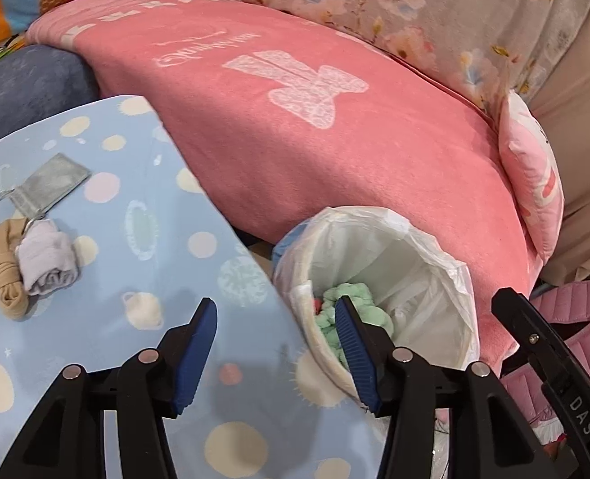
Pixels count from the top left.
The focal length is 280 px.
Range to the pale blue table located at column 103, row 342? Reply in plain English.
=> The z-distance from the camera to the pale blue table located at column 103, row 342 is 18.5 centimetres.
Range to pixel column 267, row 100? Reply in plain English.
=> The z-distance from the camera to pixel column 267, row 100 is 36.4 centimetres.
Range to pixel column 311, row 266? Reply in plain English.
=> The z-distance from the camera to pixel column 311, row 266 is 27.8 centimetres.
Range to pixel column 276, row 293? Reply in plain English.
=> The z-distance from the camera to pixel column 276, row 293 is 27.0 centimetres.
